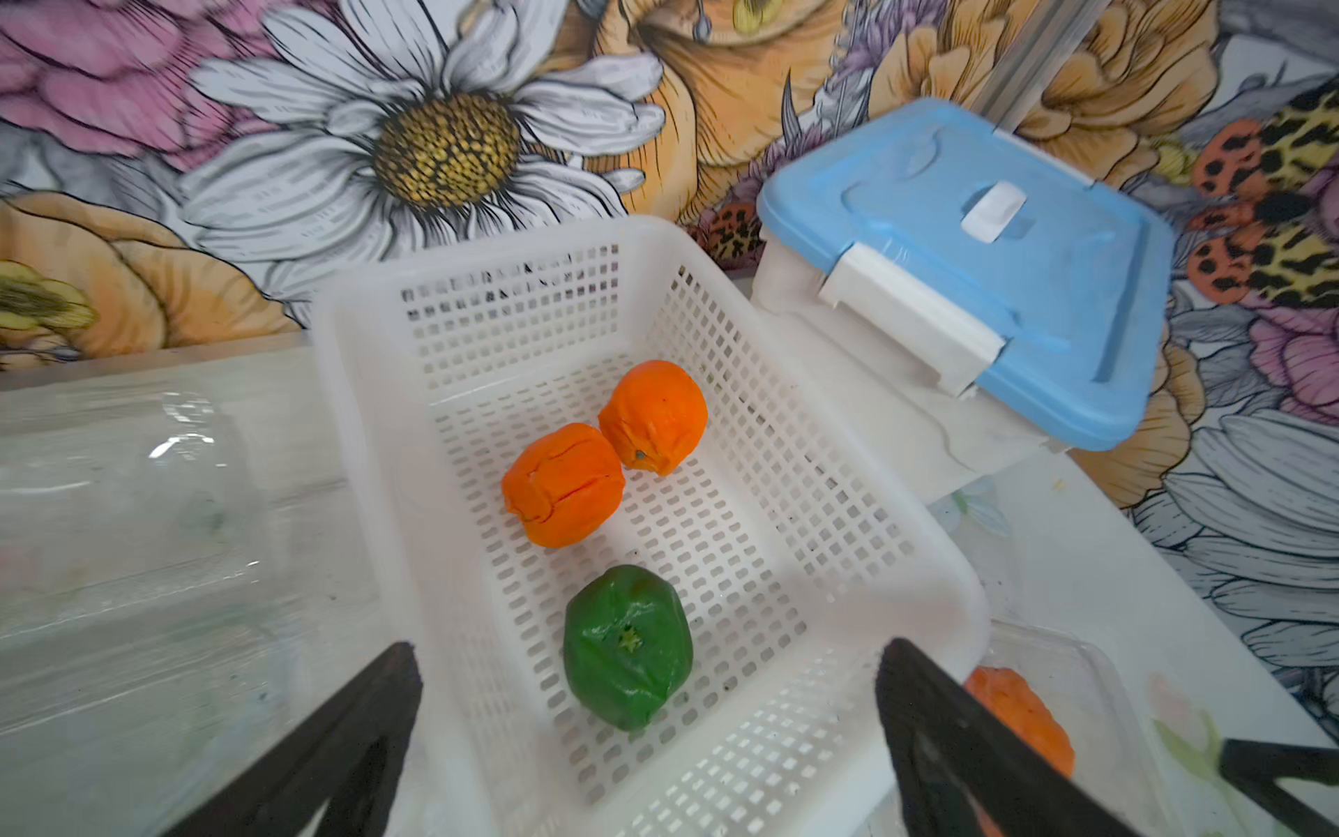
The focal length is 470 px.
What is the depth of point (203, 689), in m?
0.243
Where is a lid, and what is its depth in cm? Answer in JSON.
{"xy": [1025, 242], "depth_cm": 32.7}
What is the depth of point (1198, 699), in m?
0.360
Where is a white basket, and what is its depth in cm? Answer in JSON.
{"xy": [481, 344], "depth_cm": 35.3}
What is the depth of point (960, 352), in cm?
25.4
